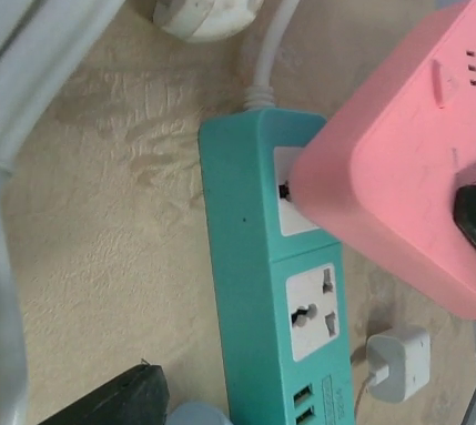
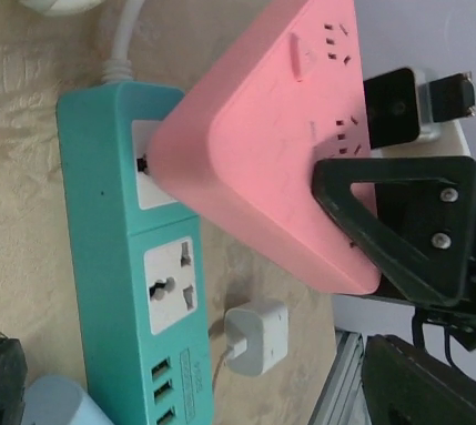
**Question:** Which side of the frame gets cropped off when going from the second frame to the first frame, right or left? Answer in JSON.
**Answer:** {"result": "right"}

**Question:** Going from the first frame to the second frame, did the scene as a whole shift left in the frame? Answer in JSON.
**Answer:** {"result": "yes"}

